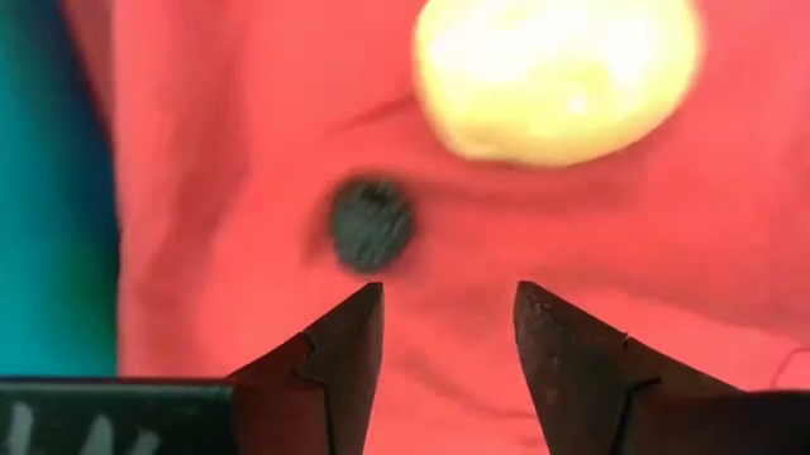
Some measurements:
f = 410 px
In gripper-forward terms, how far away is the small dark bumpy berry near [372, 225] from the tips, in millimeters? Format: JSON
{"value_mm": 15}
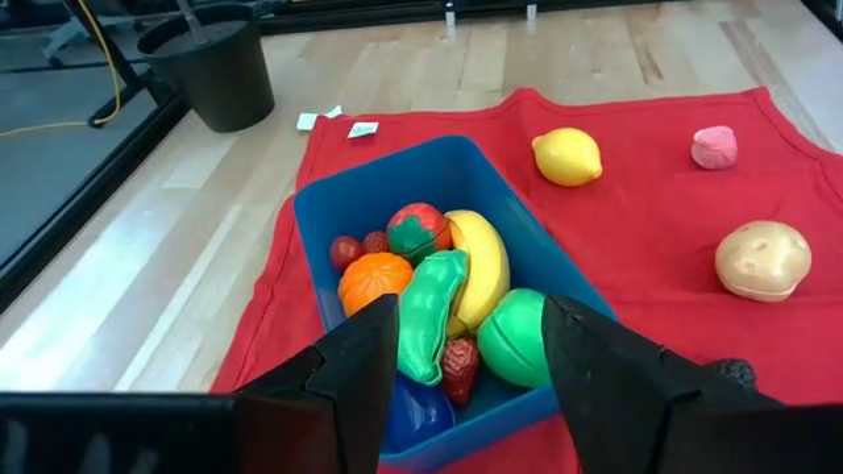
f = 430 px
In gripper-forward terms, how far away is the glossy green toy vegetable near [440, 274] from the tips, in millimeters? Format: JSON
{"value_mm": 124}
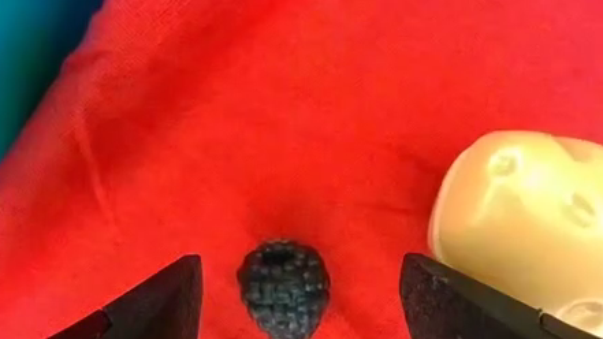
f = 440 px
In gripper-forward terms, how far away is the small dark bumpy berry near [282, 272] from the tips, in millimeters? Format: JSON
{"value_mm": 7}
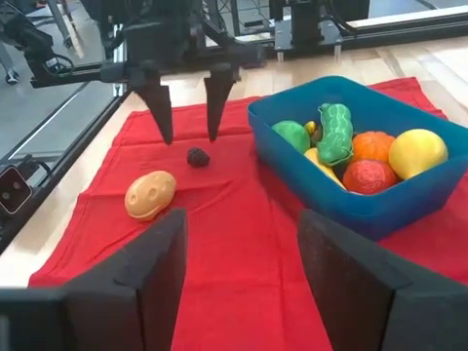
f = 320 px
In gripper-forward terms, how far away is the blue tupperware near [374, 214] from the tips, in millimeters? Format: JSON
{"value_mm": 110}
